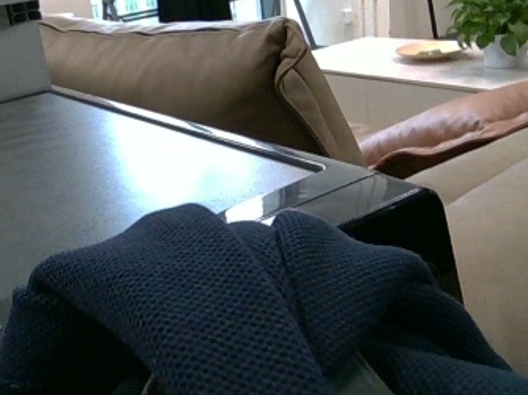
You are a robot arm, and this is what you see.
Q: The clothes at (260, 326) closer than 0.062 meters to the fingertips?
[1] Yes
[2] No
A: 1
